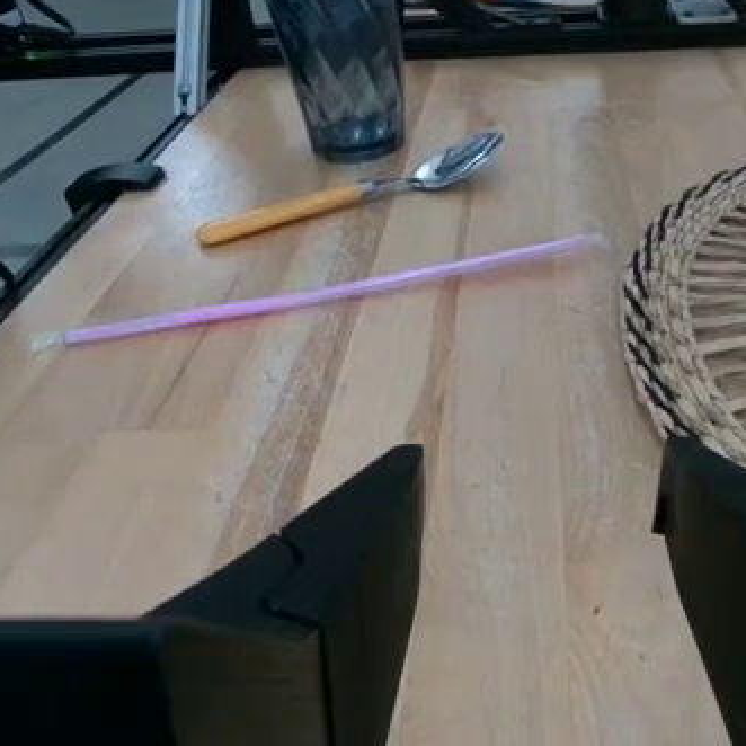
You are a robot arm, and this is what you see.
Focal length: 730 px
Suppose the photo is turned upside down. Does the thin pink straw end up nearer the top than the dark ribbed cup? Yes
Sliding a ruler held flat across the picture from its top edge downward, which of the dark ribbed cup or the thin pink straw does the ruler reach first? The dark ribbed cup
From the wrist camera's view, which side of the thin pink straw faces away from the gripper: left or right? Left
